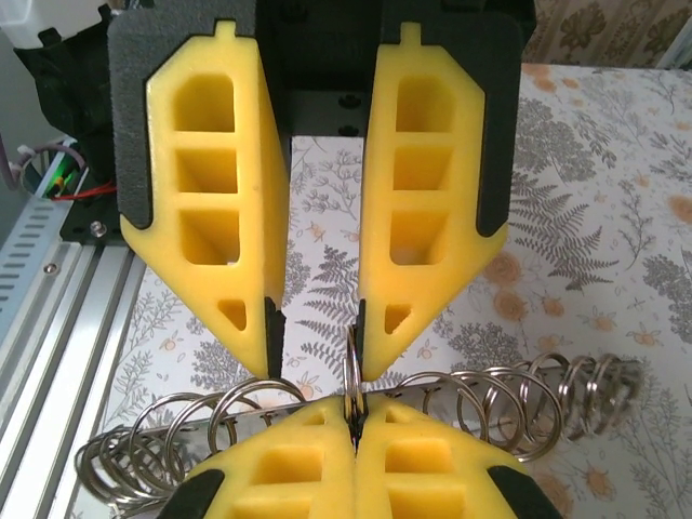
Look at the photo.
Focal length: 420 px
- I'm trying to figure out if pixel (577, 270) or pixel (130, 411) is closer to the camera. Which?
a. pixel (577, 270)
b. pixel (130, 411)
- b. pixel (130, 411)
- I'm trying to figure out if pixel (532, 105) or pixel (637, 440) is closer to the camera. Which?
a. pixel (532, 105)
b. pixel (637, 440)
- b. pixel (637, 440)
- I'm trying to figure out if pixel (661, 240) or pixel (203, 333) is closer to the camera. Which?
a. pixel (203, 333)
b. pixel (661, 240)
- a. pixel (203, 333)
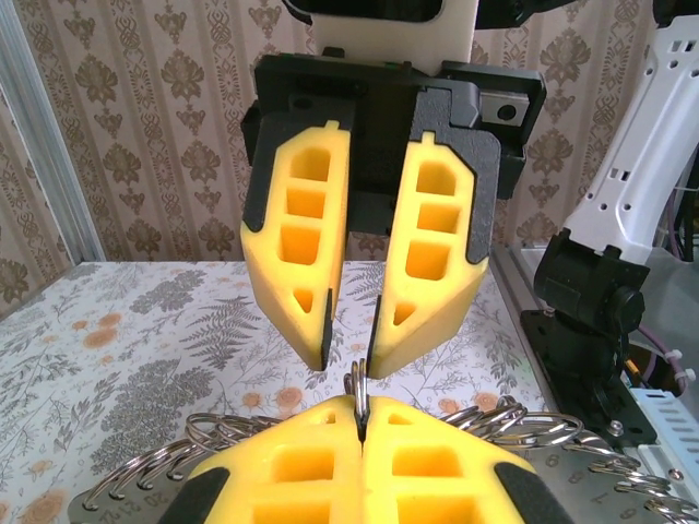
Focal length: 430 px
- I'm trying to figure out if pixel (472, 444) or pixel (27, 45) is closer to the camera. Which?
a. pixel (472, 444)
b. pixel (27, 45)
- a. pixel (472, 444)
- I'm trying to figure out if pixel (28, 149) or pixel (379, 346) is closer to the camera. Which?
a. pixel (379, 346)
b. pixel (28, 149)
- a. pixel (379, 346)
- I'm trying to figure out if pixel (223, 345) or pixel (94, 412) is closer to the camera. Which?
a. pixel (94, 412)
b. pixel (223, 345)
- a. pixel (94, 412)
